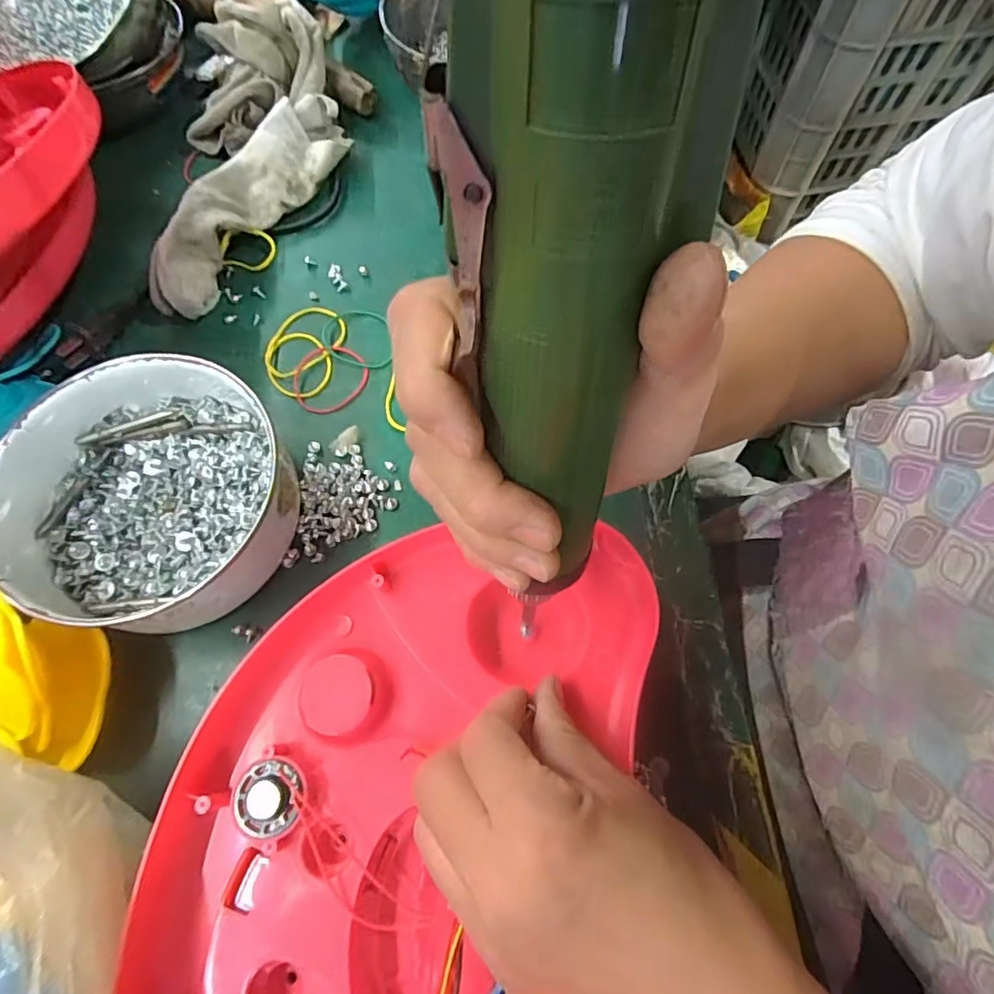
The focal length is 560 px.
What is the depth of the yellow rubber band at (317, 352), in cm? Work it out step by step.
Opposite edges: (320, 306), (286, 397)
Physical span ≈ 6.3 cm
Span in the image = √((320 - 286)² + (397 - 306)²) = 97 px
Distance = focal length · physical span / span in the image = 560 · 6.3 / 97 = 36.4 cm
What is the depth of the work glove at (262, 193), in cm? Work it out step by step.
Opposite edges: (334, 102), (152, 303)
Physical span ≈ 18.8 cm
Span in the image = √((334 - 152)² + (303 - 102)²) = 271 px
Distance = focal length · physical span / span in the image = 560 · 18.8 / 271 = 38.8 cm
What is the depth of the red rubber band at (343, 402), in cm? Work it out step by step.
Opposite edges: (294, 378), (370, 378)
Physical span ≈ 4.9 cm
Span in the image = 370 - 294 = 76 px
Distance = focal length · physical span / span in the image = 560 · 4.9 / 76 = 36.1 cm
